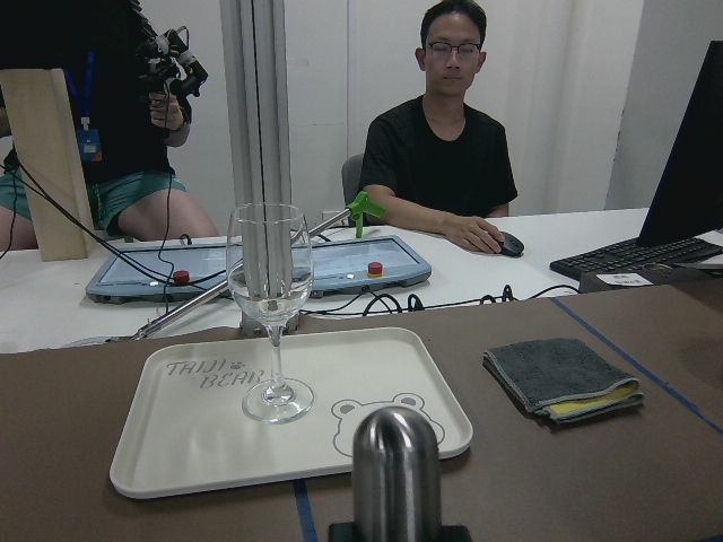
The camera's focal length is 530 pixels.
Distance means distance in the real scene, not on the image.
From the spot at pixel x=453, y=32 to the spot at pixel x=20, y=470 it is 137.8 centimetres.
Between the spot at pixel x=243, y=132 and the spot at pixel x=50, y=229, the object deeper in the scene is the spot at pixel x=50, y=229.
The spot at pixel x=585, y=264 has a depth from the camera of 112.4 centimetres.
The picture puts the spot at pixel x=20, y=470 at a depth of 43.5 centimetres.
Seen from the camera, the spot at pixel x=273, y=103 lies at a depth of 54.8 centimetres.
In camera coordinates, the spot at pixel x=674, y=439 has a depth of 48.0 centimetres.
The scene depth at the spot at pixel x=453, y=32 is 141.2 centimetres.
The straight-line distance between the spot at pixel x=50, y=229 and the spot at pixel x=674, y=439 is 119.0 centimetres.
